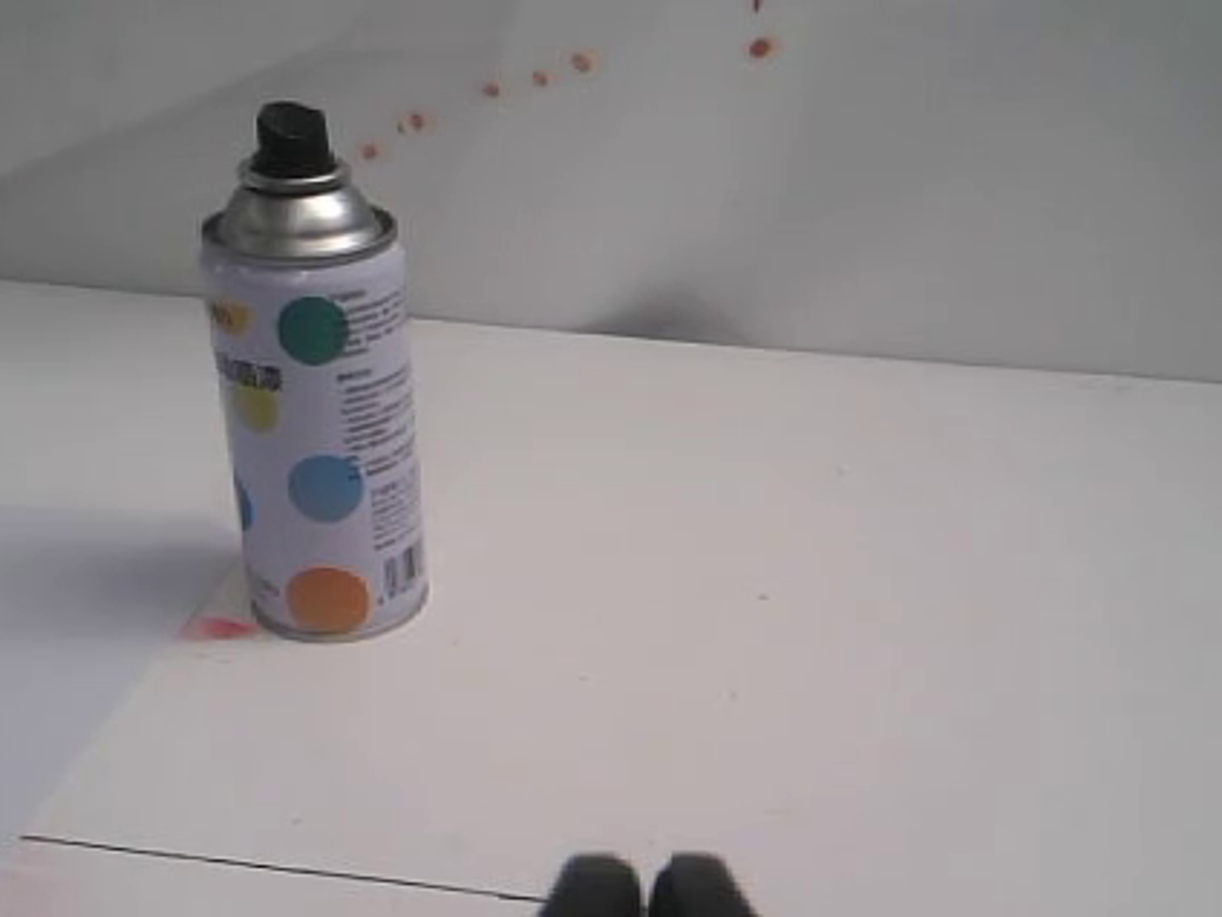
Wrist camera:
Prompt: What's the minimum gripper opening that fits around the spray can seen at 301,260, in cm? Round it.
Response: 6 centimeters

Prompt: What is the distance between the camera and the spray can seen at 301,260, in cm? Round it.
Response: 41 centimeters

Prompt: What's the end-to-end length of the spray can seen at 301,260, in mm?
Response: 170 millimeters

